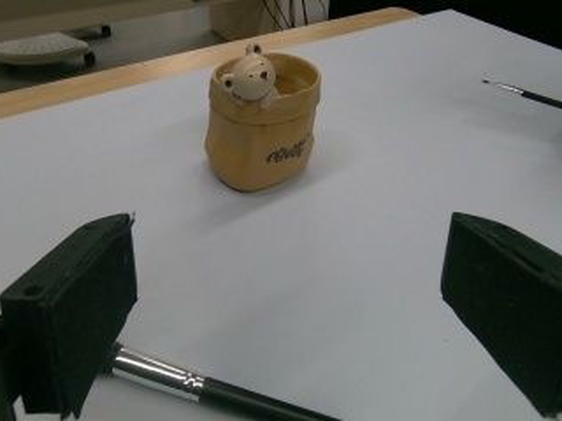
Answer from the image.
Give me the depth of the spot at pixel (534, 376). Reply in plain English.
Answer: It's about 0.074 m away.
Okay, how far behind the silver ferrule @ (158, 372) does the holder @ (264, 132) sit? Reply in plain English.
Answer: Looks like 0.072 m.
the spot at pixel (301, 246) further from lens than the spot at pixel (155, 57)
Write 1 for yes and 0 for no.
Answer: 0
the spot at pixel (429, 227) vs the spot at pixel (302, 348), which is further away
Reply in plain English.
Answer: The spot at pixel (429, 227) is the more distant one.
